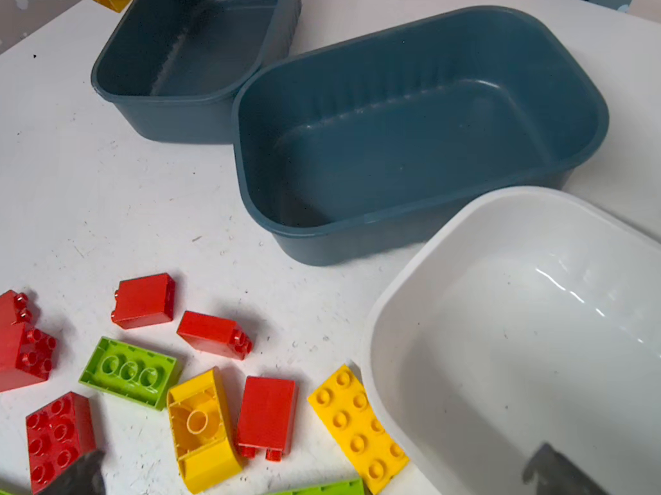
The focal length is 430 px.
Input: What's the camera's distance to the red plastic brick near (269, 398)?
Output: 10.6 inches
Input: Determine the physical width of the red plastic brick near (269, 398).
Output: 1.3 inches
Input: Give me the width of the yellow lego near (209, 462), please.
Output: 1.3 inches
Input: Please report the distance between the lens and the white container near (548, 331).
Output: 10.7 inches
